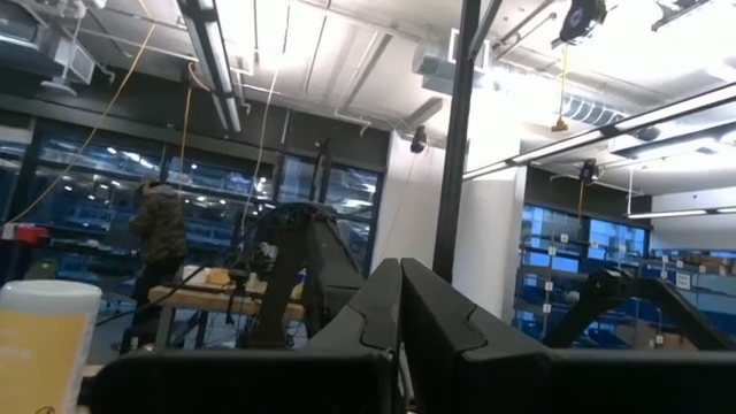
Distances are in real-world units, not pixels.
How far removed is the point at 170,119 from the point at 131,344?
9.079ft

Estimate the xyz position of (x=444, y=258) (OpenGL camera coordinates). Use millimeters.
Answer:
(154, -99, -779)

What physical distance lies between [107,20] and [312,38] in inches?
75.70

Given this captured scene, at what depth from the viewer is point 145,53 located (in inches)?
149.60

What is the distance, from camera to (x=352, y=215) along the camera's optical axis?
13.951 ft

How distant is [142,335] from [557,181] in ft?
15.794

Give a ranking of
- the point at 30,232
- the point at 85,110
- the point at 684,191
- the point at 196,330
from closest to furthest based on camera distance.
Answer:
1. the point at 196,330
2. the point at 30,232
3. the point at 85,110
4. the point at 684,191

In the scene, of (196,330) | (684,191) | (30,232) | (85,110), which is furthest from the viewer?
(684,191)

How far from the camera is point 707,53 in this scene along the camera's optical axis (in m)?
2.552

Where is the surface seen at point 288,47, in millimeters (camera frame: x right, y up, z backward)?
(-741, 1467, -3339)

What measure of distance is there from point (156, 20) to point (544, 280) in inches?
185.55

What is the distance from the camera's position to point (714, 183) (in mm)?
4389

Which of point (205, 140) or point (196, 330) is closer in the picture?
point (196, 330)

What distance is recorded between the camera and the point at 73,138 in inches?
151.66

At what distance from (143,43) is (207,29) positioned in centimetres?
172.0

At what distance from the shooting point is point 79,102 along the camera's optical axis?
3.941 m

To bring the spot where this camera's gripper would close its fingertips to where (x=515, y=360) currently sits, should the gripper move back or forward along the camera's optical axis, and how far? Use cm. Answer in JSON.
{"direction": "back", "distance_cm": 6.7}

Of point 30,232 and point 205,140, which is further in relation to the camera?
point 205,140

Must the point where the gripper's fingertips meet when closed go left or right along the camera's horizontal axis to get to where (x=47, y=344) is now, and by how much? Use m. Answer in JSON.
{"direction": "left", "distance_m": 0.413}

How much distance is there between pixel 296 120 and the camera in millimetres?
4355

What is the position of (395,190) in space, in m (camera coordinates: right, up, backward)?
(0.281, 0.235, -4.282)

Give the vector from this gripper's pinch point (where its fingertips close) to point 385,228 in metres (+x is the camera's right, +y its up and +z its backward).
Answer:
(0.161, -0.175, -4.065)

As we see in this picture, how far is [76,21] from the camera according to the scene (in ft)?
10.922

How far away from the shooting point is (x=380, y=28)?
2.796 meters

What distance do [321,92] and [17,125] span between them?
308.8 cm

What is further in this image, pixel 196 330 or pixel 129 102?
pixel 129 102

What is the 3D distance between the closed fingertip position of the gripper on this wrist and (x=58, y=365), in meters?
0.574
